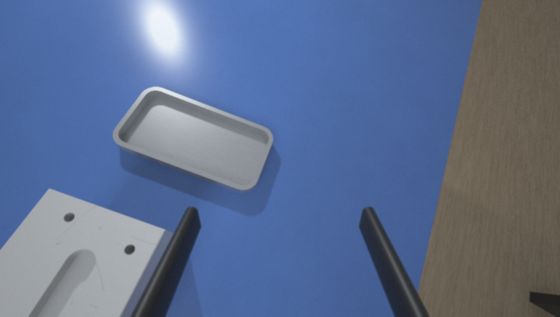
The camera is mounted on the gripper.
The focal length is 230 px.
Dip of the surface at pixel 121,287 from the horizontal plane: 0 degrees
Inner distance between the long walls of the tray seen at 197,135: 6 cm
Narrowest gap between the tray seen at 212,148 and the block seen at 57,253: 5 cm
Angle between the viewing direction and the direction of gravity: 25 degrees
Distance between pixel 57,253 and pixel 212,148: 13 cm
